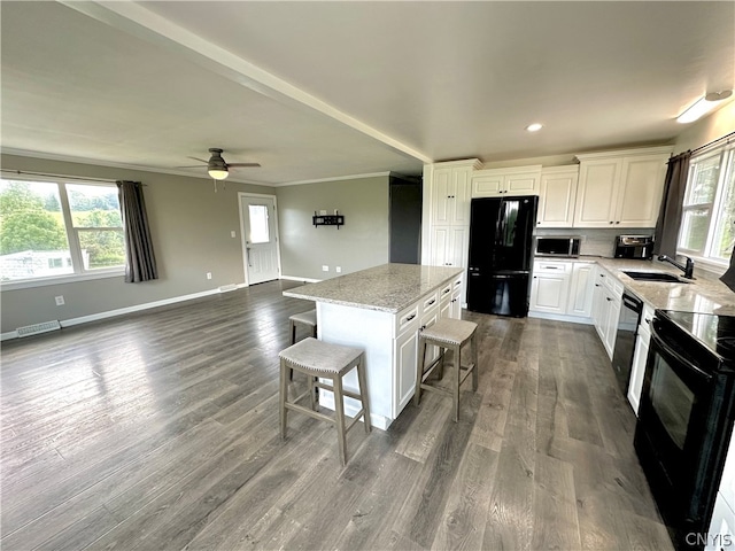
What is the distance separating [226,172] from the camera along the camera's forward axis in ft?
12.2

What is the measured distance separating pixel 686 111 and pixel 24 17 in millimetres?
4583

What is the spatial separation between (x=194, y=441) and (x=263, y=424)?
1.41 ft

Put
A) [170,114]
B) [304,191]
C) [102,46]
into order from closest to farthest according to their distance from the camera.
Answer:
1. [102,46]
2. [170,114]
3. [304,191]

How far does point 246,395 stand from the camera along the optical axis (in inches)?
96.3

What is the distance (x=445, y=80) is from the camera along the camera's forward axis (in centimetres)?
203

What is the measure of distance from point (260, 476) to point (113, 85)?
276 centimetres

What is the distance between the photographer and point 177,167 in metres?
4.82

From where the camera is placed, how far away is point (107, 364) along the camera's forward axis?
3.02 meters

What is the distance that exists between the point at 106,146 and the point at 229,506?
4301mm

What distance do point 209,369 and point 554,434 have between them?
2948mm

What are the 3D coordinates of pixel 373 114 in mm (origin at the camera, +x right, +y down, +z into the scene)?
(57, -1464, 2662)

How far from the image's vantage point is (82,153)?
393 cm

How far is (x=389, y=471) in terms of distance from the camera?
168 cm

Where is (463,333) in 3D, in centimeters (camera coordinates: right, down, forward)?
(70, 42, 213)

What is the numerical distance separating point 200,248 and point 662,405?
21.5 ft

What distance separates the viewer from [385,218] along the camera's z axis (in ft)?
19.4

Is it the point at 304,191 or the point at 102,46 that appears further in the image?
the point at 304,191

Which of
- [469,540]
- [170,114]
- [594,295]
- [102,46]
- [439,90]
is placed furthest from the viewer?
[594,295]

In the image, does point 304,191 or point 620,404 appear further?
point 304,191

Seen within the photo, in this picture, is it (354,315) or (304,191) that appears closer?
(354,315)

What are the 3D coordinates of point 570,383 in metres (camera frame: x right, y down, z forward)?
(1.76, 0.94, 2.55)

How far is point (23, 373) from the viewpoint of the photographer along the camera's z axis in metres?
2.86
